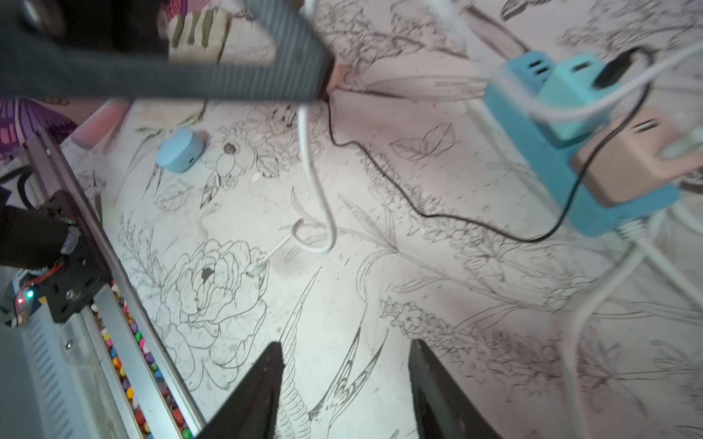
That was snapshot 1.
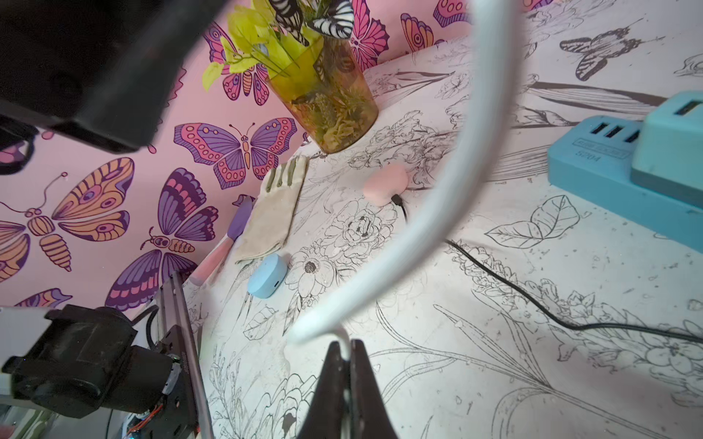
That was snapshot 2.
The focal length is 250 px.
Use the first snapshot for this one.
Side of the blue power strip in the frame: right.
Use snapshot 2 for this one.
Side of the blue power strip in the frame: right.
